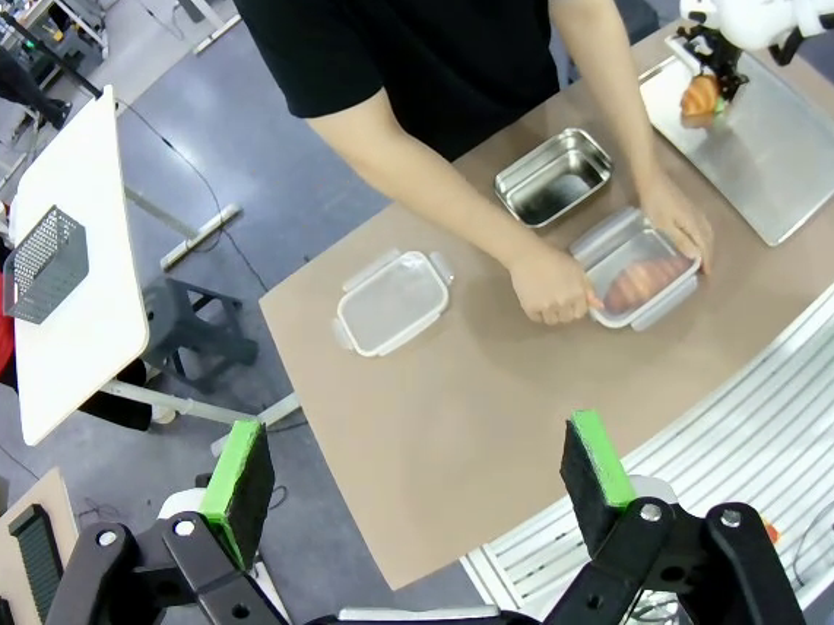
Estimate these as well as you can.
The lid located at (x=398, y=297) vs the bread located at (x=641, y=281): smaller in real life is the bread.
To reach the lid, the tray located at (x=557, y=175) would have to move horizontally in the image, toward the left.
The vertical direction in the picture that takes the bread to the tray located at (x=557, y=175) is up.
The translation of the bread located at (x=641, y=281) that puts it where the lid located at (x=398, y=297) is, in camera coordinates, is 36.6cm to the left, 2.7cm down and 17.2cm forward.
